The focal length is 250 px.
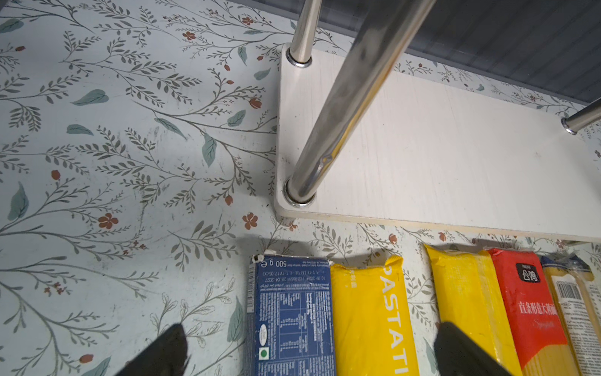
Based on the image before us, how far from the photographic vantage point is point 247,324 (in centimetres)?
22.3

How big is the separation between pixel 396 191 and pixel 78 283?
29.6cm

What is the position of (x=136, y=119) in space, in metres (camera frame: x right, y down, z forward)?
(-0.178, -0.070, 0.287)

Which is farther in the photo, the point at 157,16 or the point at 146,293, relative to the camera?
the point at 157,16

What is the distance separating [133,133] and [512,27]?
66.2 centimetres

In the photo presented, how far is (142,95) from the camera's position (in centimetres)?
30.0

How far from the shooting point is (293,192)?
0.712 ft

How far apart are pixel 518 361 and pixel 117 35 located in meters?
0.583

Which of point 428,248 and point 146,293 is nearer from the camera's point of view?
point 146,293

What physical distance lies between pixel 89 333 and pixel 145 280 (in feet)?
0.160

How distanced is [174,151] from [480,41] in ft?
1.962

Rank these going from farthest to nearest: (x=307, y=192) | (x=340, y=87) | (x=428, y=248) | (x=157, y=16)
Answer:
(x=157, y=16)
(x=428, y=248)
(x=307, y=192)
(x=340, y=87)

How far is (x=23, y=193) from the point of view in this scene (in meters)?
0.234

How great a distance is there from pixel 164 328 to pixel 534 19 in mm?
729

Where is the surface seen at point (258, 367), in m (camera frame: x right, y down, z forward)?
(-0.033, 0.131, 0.198)

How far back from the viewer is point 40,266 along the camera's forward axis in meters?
0.216

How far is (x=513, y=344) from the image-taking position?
27.2 cm

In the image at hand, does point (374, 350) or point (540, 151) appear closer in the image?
point (374, 350)

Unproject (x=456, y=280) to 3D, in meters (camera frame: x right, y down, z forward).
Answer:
(0.178, 0.099, 0.282)

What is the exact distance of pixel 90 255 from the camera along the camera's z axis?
22.8 centimetres

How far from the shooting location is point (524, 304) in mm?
289

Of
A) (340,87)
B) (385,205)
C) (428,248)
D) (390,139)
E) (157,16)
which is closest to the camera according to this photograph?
(340,87)

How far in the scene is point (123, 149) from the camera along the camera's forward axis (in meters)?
0.270
